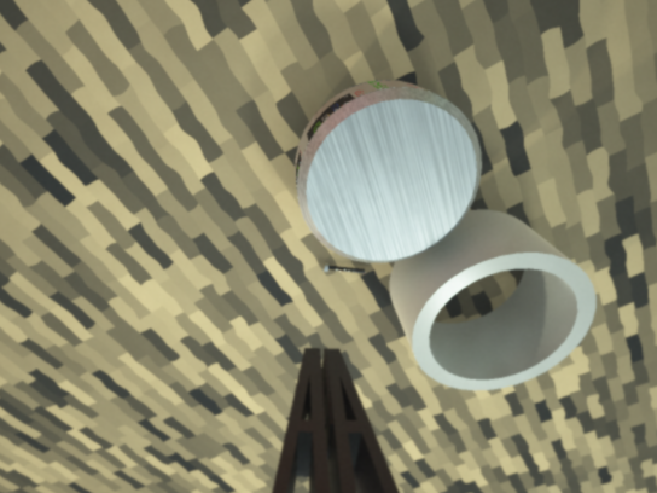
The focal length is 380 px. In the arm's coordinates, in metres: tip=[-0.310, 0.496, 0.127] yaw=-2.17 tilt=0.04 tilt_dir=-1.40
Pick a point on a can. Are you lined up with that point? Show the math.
Can: at (387, 170)
Going straight down, the gripper lands at: (301, 209)
Gap right in the picture ≈ 0.035 m
Gap up in the picture ≈ 0.035 m
Picture right, in the arm's axes = (cos(yaw), sin(yaw)) = (cos(-2.17), sin(-2.17)) = (-0.564, -0.826)
Picture up, in the arm's axes = (-sin(yaw), cos(yaw)) = (0.826, -0.564)
Move = gap right × picture right + gap up × picture up = 0.035 × (-0.564, -0.826) + 0.035 × (0.826, -0.564) = (0.009, -0.049) m
Goal = tip + move = (-0.310, 0.496) + (0.009, -0.049) = (-0.301, 0.447) m
Distance to move = √(0.009² + (-0.049)²) = 0.050 m
Lined up (within 0.02 m)? 0.050 ≥ 0.02, so no
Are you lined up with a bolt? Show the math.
Bolt: at (342, 268)
Going straight down, the gripper lands at: (301, 209)
Gap right in the picture ≈ 0.025 m
Gap up in the picture ≈ -0.037 m
Picture right, in the arm's axes = (cos(yaw), sin(yaw)) = (cos(-2.17), sin(-2.17)) = (-0.564, -0.826)
Picture up, in the arm's axes = (-sin(yaw), cos(yaw)) = (0.826, -0.564)
Move = gap right × picture right + gap up × picture up = 0.025 × (-0.564, -0.826) + (-0.037) × (0.826, -0.564) = (-0.045, 0.000) m
Goal = tip + move = (-0.310, 0.496) + (-0.045, 0.000) = (-0.355, 0.496) m
Distance to move = √((-0.045)² + 0.000²) = 0.045 m
Lined up (within 0.02 m)? 0.045 ≥ 0.02, so no
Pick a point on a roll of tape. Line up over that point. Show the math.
Roll of tape: at (510, 328)
Going straight down, the gripper lands at: (301, 209)
Gap right in the picture ≈ 0.131 m
Gap up in the picture ≈ -0.071 m
Picture right, in the arm's axes = (cos(yaw), sin(yaw)) = (cos(-2.17), sin(-2.17)) = (-0.564, -0.826)
Picture up, in the arm's axes = (-sin(yaw), cos(yaw)) = (0.826, -0.564)
Move = gap right × picture right + gap up × picture up = 0.131 × (-0.564, -0.826) + (-0.071) × (0.826, -0.564) = (-0.133, -0.068) m
Goal = tip + move = (-0.310, 0.496) + (-0.133, -0.068) = (-0.443, 0.428) m
Distance to move = √((-0.133)² + (-0.068)²) = 0.149 m
Lined up already (within 0.02 m)? 0.149 ≥ 0.02, so no
